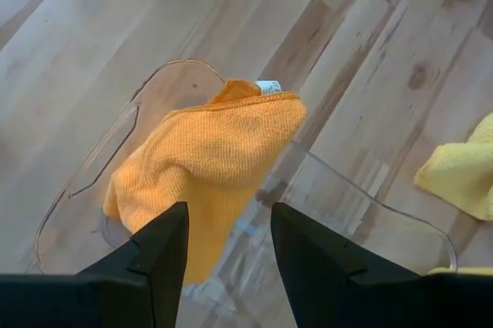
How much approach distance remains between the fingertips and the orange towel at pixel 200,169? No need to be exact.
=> 9 centimetres.
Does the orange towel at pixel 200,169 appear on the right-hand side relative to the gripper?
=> No.
